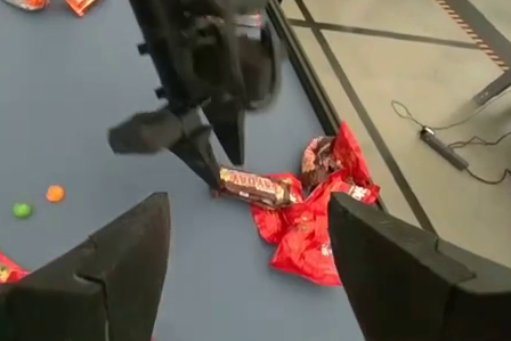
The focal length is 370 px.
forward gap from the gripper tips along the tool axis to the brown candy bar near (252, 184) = 26.3 cm
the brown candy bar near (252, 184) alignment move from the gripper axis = right: 3.1 cm, down: 12.7 cm
